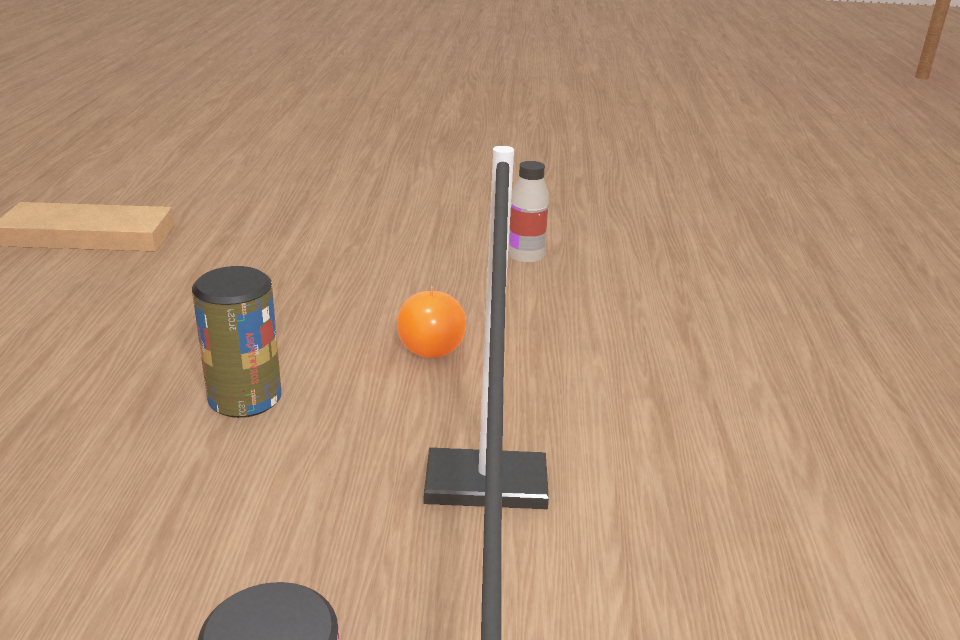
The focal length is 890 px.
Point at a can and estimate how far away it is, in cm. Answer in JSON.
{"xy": [237, 340], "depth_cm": 75.0}
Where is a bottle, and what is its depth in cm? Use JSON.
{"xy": [528, 213], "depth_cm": 105.7}
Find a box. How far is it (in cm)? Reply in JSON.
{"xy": [85, 226], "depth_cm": 107.0}
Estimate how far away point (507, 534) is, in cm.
67.8
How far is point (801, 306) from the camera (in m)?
1.015
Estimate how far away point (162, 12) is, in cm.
226.9
